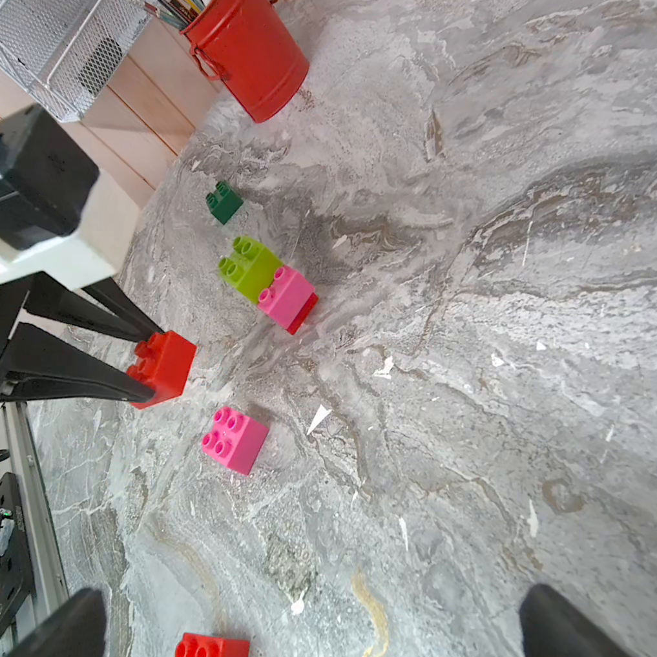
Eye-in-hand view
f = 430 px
Teleop here, how wide is the pink brick at column 235, row 439 so I can set the jaws? -> Just about 0.034 meters.
open gripper how much for the lime green brick at column 248, row 269? -> About 0.033 meters across.
How far is the pink brick at column 235, row 439 from where the picture was taken? -> 0.277 meters or so.
What's the camera depth reading for the lime green brick at column 248, row 269? -> Somewhere near 0.278 meters.
